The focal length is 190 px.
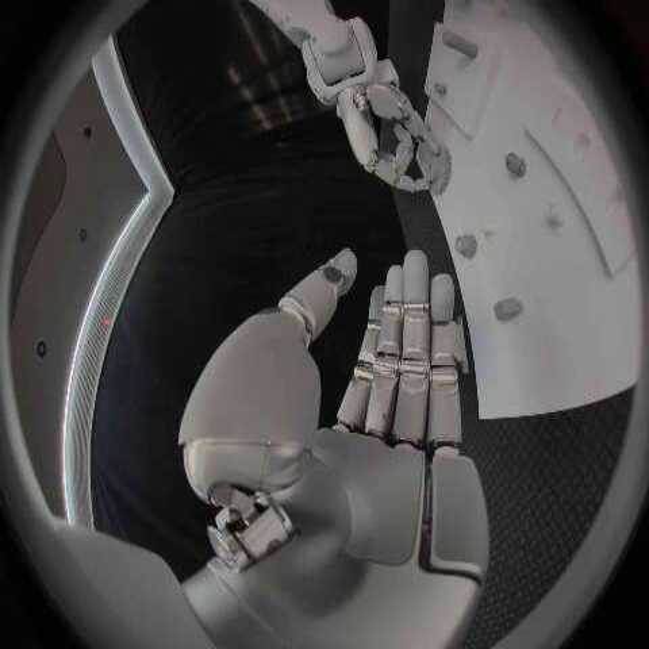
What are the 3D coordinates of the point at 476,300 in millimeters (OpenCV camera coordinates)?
(176, -22, 176)

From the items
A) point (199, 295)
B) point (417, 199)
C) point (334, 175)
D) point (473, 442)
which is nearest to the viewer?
point (473, 442)

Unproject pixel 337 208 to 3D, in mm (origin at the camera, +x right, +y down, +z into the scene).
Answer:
(49, -489, 906)

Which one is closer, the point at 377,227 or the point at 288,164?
the point at 377,227

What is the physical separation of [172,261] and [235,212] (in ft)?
1.543

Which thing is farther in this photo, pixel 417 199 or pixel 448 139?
pixel 417 199

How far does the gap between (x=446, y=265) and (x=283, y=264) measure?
69.5 centimetres

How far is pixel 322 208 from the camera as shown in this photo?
915 mm

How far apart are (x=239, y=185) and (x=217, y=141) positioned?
372 millimetres

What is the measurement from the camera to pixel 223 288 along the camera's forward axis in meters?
0.776

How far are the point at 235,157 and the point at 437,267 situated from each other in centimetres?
157.9

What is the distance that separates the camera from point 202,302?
747 millimetres

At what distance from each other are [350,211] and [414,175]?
1.987 feet

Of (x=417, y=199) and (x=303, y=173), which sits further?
(x=303, y=173)

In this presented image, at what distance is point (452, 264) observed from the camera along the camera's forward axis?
232 millimetres

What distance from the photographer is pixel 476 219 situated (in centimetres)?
14.3

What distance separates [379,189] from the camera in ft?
3.105

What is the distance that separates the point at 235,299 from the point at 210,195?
905mm

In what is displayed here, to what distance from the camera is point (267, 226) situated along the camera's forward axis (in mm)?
907

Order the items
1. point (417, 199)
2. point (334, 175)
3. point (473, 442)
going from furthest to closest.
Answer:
point (334, 175)
point (417, 199)
point (473, 442)

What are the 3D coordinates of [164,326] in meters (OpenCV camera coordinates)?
(-0.793, 0.011, 0.678)

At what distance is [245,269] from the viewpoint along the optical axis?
2.660ft

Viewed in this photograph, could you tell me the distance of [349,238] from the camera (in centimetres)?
82.7
